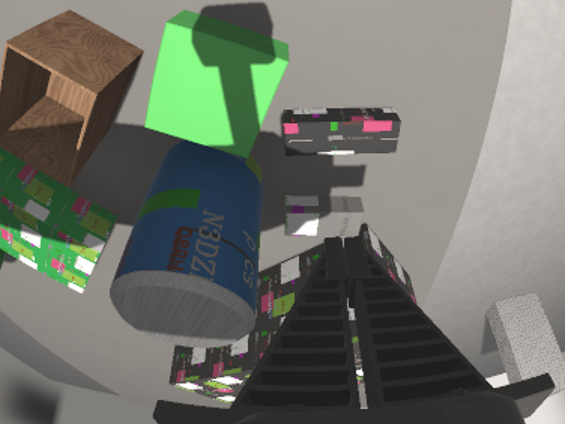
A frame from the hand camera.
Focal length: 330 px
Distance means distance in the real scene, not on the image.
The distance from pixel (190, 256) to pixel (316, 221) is 11.7 cm.
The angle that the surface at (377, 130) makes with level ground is 2 deg.
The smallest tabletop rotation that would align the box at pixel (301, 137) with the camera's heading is 86 deg.
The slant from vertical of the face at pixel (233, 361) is 0 deg.
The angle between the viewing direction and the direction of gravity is 45 deg.
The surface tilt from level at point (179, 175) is 90 deg.
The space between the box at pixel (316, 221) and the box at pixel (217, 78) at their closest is 5.8 cm.
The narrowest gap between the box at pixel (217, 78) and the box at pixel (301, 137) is 1.3 cm.
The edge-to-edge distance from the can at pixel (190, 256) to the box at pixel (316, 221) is 1.7 cm.
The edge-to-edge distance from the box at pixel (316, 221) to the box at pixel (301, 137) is 4.6 cm.
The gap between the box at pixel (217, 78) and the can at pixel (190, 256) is 1.0 cm.
